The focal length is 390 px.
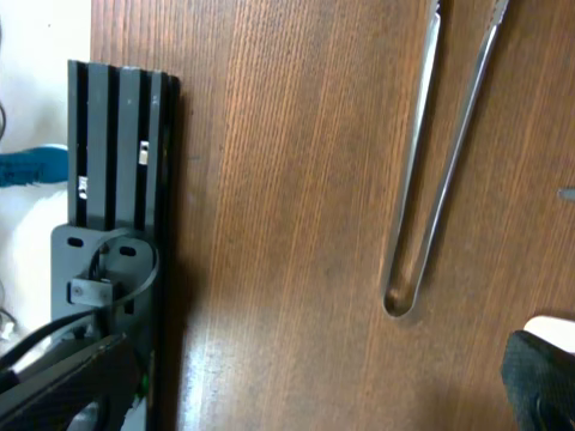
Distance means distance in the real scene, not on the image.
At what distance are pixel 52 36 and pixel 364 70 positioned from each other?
117.5 cm

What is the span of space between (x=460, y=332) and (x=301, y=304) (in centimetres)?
11.0

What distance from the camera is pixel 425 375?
0.865 feet

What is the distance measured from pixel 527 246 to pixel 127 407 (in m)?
0.238

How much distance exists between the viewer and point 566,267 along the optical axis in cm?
23.3

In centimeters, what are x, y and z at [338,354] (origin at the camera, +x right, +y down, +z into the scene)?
(3.6, 9.9, 27.3)

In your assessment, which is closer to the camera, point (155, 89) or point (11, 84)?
point (155, 89)

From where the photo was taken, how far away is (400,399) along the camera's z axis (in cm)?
27.1

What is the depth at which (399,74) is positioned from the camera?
0.757ft

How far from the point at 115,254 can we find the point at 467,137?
0.753 feet

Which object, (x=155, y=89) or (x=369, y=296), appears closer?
(x=155, y=89)

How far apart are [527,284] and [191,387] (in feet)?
0.824

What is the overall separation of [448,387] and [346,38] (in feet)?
0.795

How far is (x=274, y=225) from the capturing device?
26.3 cm

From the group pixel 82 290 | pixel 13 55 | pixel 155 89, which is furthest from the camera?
pixel 13 55

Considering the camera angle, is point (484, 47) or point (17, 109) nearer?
point (484, 47)

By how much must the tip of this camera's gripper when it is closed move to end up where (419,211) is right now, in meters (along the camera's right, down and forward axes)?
(0.078, -0.037, 0.149)

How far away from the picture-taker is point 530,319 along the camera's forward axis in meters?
0.243

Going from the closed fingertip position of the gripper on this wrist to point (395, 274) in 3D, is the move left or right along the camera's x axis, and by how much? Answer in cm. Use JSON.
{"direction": "right", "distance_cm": 6.5}

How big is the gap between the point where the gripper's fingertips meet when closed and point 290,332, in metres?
0.188

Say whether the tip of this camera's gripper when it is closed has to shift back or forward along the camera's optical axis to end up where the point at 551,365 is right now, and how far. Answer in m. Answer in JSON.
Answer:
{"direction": "back", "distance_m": 0.023}

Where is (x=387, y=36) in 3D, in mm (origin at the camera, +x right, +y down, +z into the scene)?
(60, -107, 228)

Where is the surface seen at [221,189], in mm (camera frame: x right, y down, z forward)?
(-44, -17, 265)

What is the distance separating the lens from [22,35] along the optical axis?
3.696ft

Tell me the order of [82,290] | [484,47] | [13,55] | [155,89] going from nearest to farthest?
[484,47]
[155,89]
[82,290]
[13,55]

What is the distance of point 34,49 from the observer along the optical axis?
112.7 centimetres

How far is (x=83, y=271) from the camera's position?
0.845 ft
